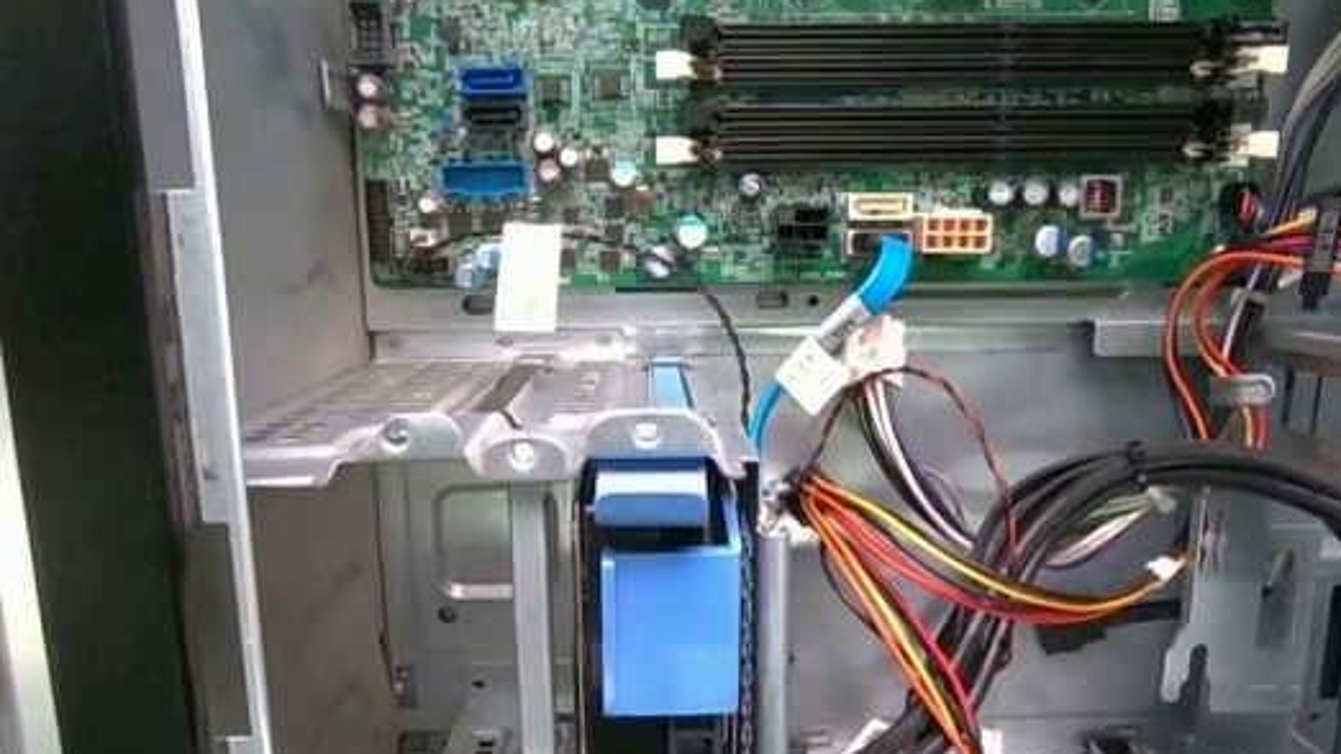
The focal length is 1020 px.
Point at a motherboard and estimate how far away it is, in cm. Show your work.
Pixel: (767, 52)
Edges: (355, 56), (1265, 56)
Apparent size = 1265 - 355 = 910 px
Real size ≈ 23.2 cm
Distance from the camera = focal length × real size / apparent size = 1020 × 23.2 / 910 = 26.0 cm
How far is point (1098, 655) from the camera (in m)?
0.32
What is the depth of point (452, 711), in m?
0.32
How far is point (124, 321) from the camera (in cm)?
12.8
